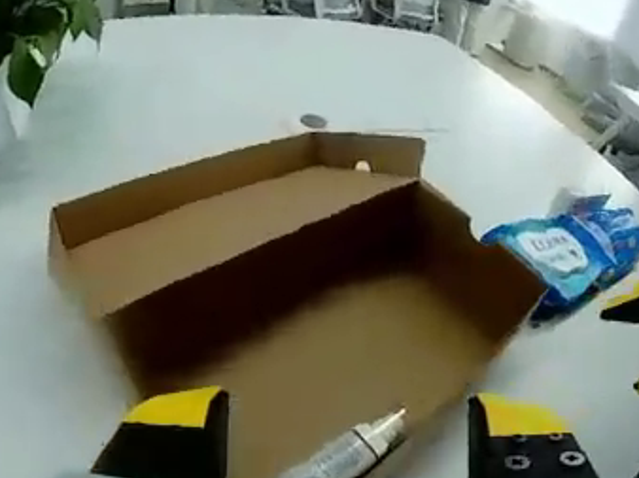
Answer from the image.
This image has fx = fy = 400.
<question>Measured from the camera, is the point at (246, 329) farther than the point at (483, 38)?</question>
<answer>no</answer>
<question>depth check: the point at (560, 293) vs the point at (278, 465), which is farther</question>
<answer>the point at (560, 293)</answer>
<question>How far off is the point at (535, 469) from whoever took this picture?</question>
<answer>0.066 metres</answer>
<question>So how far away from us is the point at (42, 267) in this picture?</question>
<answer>0.306 metres</answer>
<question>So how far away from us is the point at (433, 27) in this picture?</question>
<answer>2.938 metres</answer>
